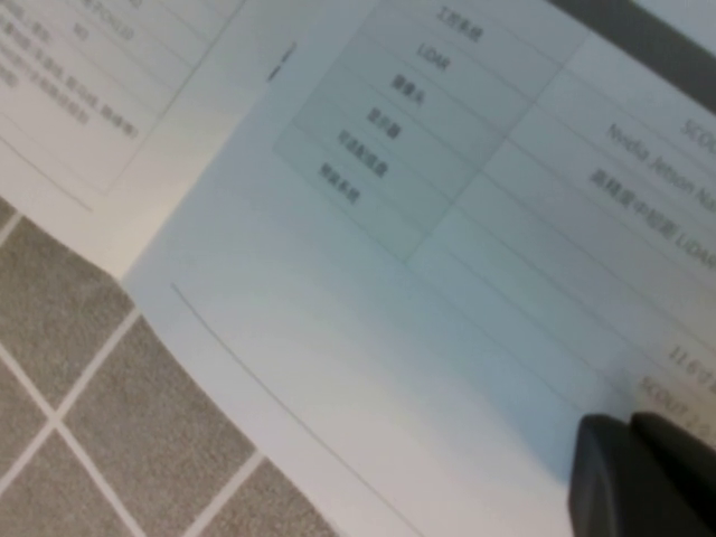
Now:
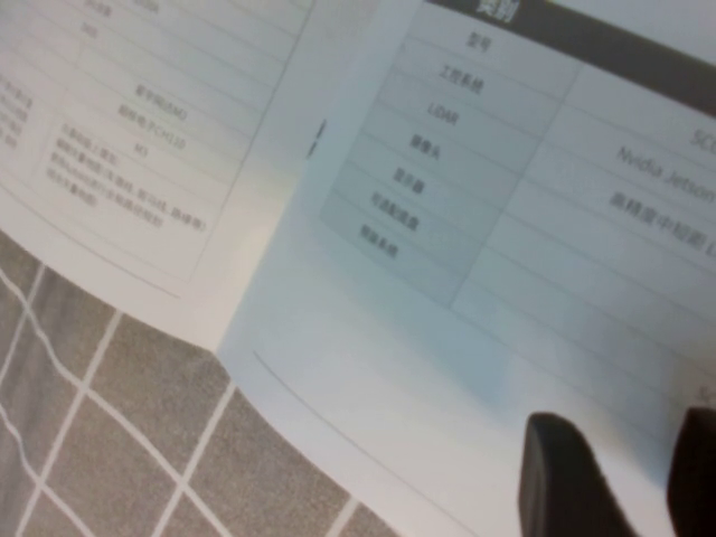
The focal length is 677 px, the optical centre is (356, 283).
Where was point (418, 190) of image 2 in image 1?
[393, 135]
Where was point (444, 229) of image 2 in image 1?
[413, 180]
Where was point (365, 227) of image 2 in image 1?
[326, 166]
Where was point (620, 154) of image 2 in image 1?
[610, 131]
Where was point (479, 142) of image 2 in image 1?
[467, 95]
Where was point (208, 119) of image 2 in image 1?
[161, 15]
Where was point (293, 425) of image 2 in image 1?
[204, 367]
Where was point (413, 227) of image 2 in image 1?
[380, 173]
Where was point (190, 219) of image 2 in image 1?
[122, 122]
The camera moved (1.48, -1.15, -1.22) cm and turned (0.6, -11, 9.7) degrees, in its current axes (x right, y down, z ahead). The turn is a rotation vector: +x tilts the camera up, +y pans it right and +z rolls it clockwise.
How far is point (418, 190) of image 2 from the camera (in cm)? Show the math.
In image 1: (393, 135)
Lens distortion: small
Without the rotation = (393, 135) rotated by (-0.6, 11, -9.7) degrees = (500, 123)
Parallax in x = 500 − 418 = 82 px
Pixels from centre = 500 − 356 = 144 px
Depth = (focal length × move right − pixels from centre × move ahead) ÷ parallax = (677 × 1.48 − 144 × (-1.22)) ÷ 82 = (1001.96 − (-175.68)) ÷ 82 = 1177.64 ÷ 82 = 14.4 cm
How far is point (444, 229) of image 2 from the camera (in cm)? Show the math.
In image 1: (413, 180)
Lens distortion: small
Without the rotation = (413, 180) rotated by (-0.6, 11, -9.7) degrees = (528, 164)
Parallax in x = 528 − 444 = 84 px
Pixels from centre = 528 − 356 = 172 px
Depth = (focal length × move right − pixels from centre × move ahead) ÷ parallax = (677 × 1.48 − 172 × (-1.22)) ÷ 84 = (1001.96 − (-209.84)) ÷ 84 = 1211.8 ÷ 84 = 14.4 cm
